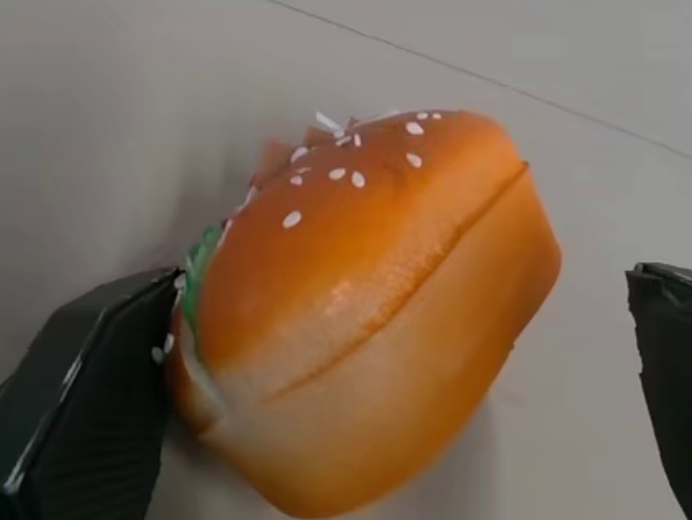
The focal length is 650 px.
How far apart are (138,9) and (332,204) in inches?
3.65

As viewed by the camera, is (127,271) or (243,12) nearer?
(127,271)

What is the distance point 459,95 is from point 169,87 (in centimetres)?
9.4

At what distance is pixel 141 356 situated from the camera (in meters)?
0.081

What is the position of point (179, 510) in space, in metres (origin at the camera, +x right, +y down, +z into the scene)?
(-0.023, 0.034, 0.091)

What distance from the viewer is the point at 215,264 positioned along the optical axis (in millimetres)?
83

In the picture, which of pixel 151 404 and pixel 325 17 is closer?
pixel 151 404

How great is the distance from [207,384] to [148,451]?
0.013 meters

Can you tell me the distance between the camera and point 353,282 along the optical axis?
7.7 cm

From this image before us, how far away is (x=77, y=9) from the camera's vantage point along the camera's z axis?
0.135 metres

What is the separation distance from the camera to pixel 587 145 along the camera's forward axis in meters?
0.219

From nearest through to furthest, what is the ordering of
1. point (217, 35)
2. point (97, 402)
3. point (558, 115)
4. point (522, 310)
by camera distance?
point (97, 402) < point (522, 310) < point (217, 35) < point (558, 115)

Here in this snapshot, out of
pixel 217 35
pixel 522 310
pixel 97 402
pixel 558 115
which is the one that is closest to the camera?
pixel 97 402

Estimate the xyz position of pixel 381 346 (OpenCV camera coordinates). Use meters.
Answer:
(0.004, 0.010, 0.077)

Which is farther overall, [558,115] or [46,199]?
[558,115]

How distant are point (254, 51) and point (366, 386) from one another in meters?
0.107

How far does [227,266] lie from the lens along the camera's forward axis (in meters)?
0.082

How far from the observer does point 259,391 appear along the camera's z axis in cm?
7.6

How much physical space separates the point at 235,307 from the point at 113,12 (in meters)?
0.095

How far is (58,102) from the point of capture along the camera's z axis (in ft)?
0.390

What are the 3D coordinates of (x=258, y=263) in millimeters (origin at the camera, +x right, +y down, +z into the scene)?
(-11, 0, 80)

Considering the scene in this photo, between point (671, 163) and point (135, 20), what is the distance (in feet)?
0.666

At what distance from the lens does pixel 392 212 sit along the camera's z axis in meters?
0.082
